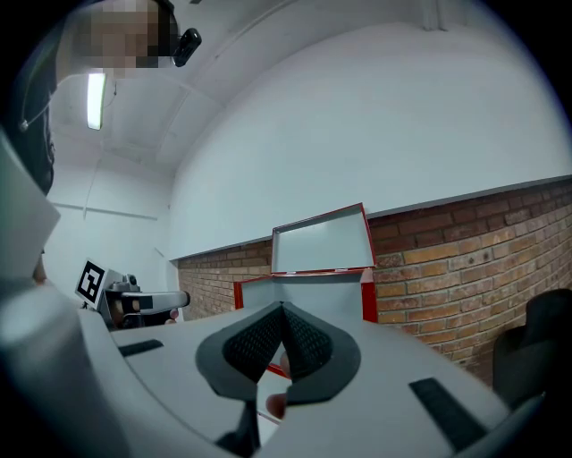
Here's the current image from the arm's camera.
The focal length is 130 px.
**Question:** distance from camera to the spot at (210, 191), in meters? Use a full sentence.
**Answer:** Along the camera's viewing axis, the spot at (210, 191) is 1.03 meters out.

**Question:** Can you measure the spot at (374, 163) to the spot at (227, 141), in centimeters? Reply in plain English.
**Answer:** Straight-line distance, the spot at (374, 163) to the spot at (227, 141): 115 centimeters.

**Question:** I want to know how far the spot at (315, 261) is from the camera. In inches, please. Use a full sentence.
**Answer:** The distance between the lens and the spot at (315, 261) is 18 inches.

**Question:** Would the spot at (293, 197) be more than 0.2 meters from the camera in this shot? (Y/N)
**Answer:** Y

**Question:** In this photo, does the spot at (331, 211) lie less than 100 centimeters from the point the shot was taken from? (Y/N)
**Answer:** Y

